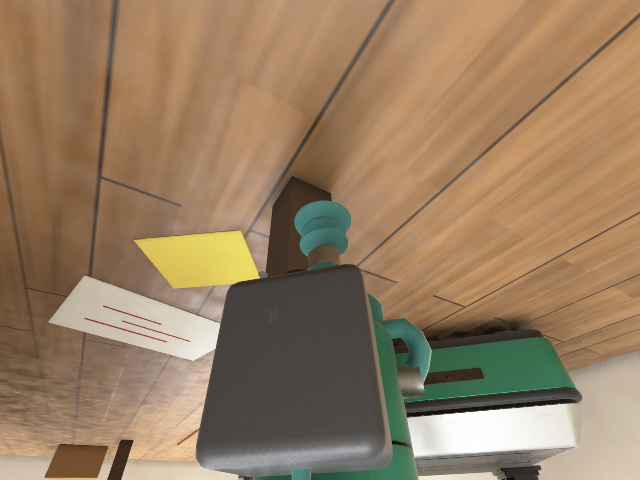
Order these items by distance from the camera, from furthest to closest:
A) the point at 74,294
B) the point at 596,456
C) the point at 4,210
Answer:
the point at 596,456 > the point at 74,294 > the point at 4,210

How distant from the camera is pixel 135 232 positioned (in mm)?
468

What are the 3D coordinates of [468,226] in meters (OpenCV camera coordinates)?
(0.232, -0.021, 0.481)

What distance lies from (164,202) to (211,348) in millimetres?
496

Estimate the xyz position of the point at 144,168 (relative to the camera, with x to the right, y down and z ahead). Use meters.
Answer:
(-0.219, -0.089, 0.383)

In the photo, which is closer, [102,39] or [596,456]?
[102,39]

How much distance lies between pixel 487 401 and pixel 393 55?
64.4 centimetres

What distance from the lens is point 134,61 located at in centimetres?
29.4

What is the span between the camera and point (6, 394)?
102.4 cm

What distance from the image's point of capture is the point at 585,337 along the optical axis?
2.684ft

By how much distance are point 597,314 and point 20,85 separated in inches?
42.70

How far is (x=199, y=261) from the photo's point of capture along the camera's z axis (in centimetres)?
52.1

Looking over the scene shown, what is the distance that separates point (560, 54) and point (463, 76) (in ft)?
0.299

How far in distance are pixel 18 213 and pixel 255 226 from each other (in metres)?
0.328

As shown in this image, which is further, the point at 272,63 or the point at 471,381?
the point at 471,381

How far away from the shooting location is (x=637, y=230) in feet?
1.641

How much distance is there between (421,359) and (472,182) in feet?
1.281

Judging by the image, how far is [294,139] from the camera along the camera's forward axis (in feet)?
1.181

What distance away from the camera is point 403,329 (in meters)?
0.093

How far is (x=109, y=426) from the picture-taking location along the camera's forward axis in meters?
1.412

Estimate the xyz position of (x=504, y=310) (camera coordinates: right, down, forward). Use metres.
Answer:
(0.414, 0.158, 0.691)

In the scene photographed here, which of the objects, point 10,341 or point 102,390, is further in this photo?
point 102,390

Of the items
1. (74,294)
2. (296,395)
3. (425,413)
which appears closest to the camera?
(296,395)
